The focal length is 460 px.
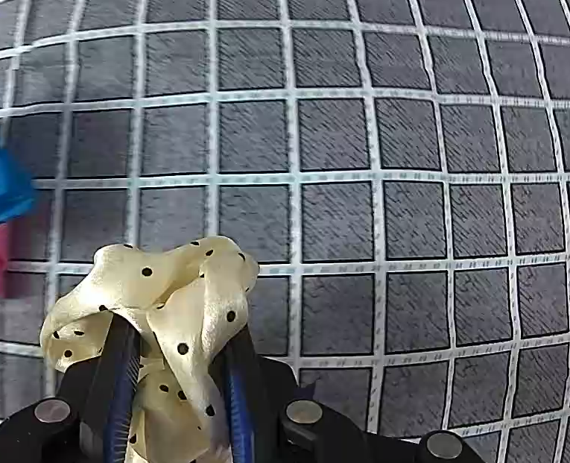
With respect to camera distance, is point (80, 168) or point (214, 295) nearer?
point (214, 295)

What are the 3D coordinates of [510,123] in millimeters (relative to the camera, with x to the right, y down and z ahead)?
(128, -56, 230)

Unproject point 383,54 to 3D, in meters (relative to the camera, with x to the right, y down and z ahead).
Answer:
(0.056, -0.093, 0.232)

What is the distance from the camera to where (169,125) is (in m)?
0.22

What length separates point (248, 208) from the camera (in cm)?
21.5

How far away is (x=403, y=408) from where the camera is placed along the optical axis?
206mm

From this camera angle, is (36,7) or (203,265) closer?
(203,265)

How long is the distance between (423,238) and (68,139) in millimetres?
185

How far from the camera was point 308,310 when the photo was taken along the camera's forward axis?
210 millimetres

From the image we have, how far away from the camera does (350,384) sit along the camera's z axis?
20.7cm

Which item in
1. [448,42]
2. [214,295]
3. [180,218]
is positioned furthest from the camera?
[448,42]

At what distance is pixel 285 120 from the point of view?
223mm

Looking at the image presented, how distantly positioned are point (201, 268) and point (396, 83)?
0.17 meters

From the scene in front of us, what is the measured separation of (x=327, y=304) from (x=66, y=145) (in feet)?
0.50

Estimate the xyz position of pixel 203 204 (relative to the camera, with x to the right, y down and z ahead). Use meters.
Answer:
(-0.039, -0.013, 0.214)

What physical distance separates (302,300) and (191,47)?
0.14 meters

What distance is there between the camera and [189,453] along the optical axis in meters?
0.11

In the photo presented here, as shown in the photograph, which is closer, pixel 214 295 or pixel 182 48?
pixel 214 295

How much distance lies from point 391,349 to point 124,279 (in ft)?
0.47

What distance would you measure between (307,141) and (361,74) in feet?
0.16

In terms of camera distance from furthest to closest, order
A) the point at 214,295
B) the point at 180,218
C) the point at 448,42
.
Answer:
the point at 448,42 > the point at 180,218 > the point at 214,295

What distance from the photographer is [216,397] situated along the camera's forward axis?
0.344 ft

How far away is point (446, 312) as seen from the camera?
0.702 feet
